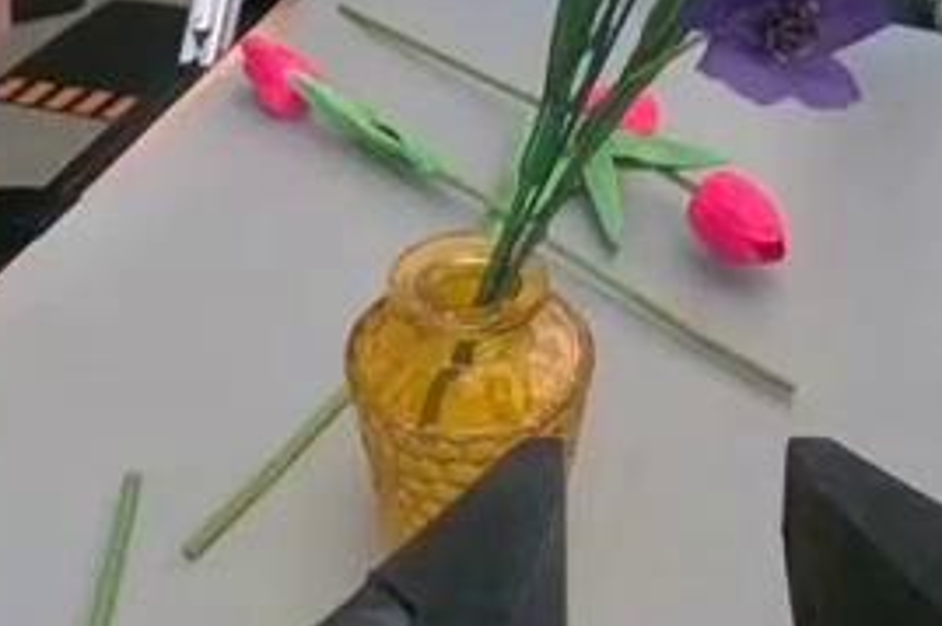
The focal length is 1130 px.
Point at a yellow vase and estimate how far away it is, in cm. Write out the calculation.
Location: (471, 372)
Opposite edges: (359, 419), (575, 311)
Size in pixels = sqrt((575 - 359)**2 + (419 - 311)**2) = 241 px
True size ~ 7.0 cm
Distance = focal length * true size / size in pixels = 1130 * 7.0 / 241 = 32.8 cm
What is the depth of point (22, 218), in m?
0.487
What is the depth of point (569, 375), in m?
0.327
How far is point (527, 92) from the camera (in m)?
0.574
